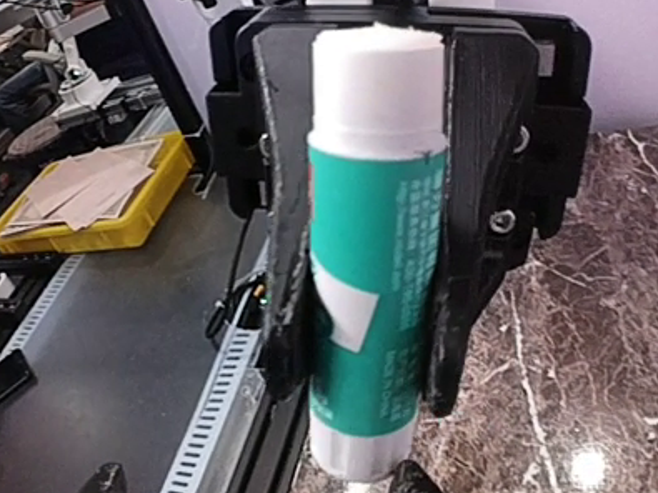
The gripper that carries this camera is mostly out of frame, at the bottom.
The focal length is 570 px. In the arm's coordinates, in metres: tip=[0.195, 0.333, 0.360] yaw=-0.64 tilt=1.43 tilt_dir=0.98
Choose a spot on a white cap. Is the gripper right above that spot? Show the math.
White cap: at (377, 74)
Going straight down, the gripper lands: below the picture
Gap right in the picture: about 0.038 m
Gap up in the picture: about 0.017 m
Picture right, in the arm's axes = (cos(yaw), sin(yaw)) = (cos(-0.64), sin(-0.64)) = (0.802, -0.597)
Picture up, in the arm's axes = (-sin(yaw), cos(yaw)) = (0.597, 0.802)
Move = gap right * picture right + gap up * picture up = 0.038 * (0.802, -0.597) + 0.017 * (0.597, 0.802) = (0.041, -0.009) m
New position = tip + move = (0.195, 0.333) + (0.041, -0.009) = (0.236, 0.324) m
Distance to move = sqrt(0.041^2 + (-0.009)^2) = 0.042 m
Lined up (within 0.02 m)? 0.042 >= 0.02, so no
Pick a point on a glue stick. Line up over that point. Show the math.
Glue stick: at (377, 140)
Going straight down, the gripper lands: below the picture
Gap right in the picture: about 0.036 m
Gap up in the picture: about 0.015 m
Picture right, in the arm's axes = (cos(yaw), sin(yaw)) = (cos(-0.64), sin(-0.64)) = (0.802, -0.597)
Picture up, in the arm's axes = (-sin(yaw), cos(yaw)) = (0.597, 0.802)
Move = gap right * picture right + gap up * picture up = 0.036 * (0.802, -0.597) + 0.015 * (0.597, 0.802) = (0.038, -0.009) m
New position = tip + move = (0.195, 0.333) + (0.038, -0.009) = (0.233, 0.324) m
Distance to move = sqrt(0.038^2 + (-0.009)^2) = 0.039 m
Already lined up (within 0.02 m)? 0.039 >= 0.02, so no
